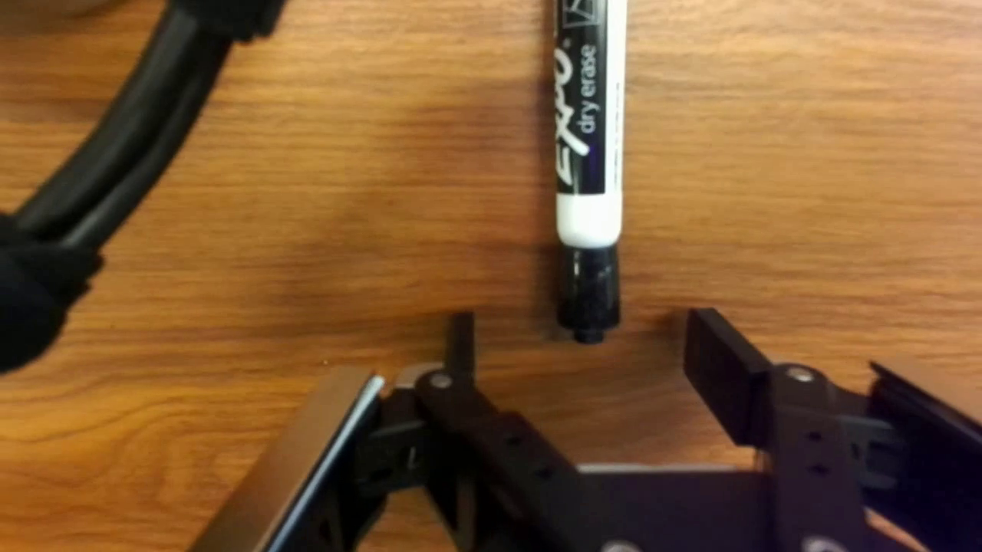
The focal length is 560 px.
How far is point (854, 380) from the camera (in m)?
0.19
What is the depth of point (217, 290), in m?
0.18
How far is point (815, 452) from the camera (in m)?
0.09
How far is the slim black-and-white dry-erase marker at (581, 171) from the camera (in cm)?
15.6
